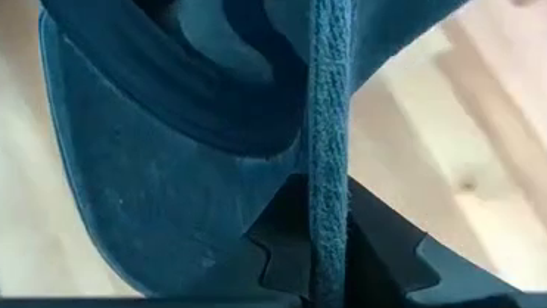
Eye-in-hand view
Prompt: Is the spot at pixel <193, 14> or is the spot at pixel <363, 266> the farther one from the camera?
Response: The spot at pixel <193, 14>

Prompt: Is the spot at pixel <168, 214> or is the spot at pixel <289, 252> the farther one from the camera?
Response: The spot at pixel <168, 214>

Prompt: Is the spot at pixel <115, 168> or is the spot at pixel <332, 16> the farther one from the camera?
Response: The spot at pixel <115, 168>

